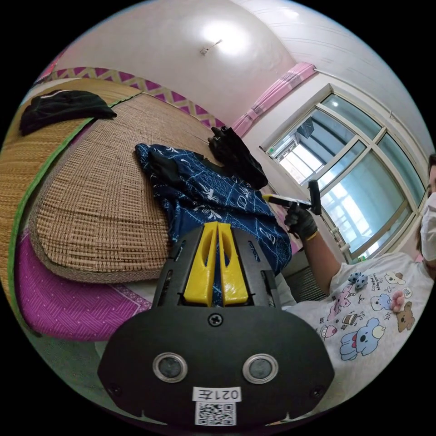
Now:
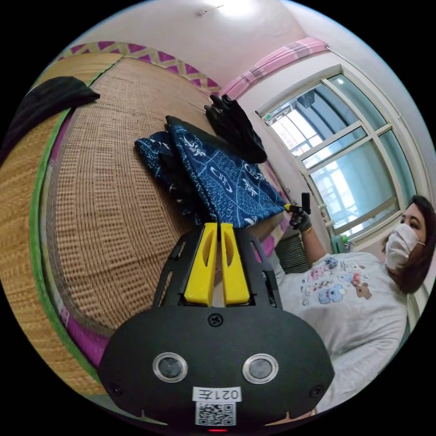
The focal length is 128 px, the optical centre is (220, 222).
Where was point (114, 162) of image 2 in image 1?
[115, 156]
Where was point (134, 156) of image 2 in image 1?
[132, 156]
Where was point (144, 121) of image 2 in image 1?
[148, 138]
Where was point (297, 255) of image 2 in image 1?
[312, 287]
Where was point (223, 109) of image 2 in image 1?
[220, 136]
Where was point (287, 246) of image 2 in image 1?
[301, 280]
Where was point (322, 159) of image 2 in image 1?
[327, 183]
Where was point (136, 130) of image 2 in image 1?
[140, 142]
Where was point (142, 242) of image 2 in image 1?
[112, 206]
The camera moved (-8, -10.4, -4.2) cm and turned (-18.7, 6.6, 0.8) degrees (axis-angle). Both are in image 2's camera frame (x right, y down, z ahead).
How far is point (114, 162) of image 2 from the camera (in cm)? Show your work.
Match in image 1: (115, 156)
Lens distortion: too large to triangulate
Depth ≈ 17.3 cm
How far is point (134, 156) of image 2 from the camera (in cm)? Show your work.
Match in image 1: (132, 156)
Lens distortion: too large to triangulate
Depth ≈ 21.2 cm
